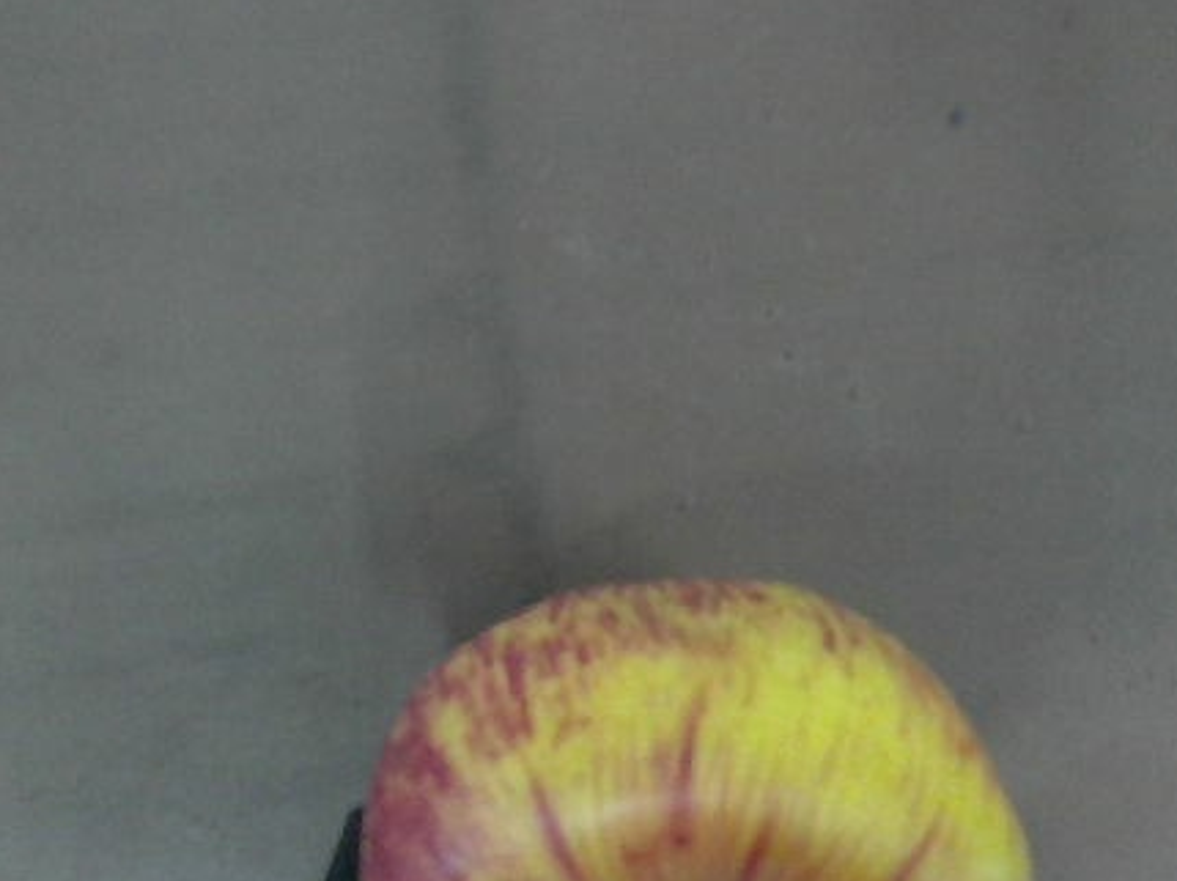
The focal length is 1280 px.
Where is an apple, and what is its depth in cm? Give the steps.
Location: (690, 827)
Endpoints: (366, 824), (1019, 824)
Span in the image = 1019 - 366 = 653 px
Real span ≈ 6.0 cm
Distance from the camera = focal length × real span / span in the image = 1280 × 6.0 / 653 = 11.8 cm
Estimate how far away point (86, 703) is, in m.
0.171
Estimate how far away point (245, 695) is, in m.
0.171
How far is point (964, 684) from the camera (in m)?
0.170
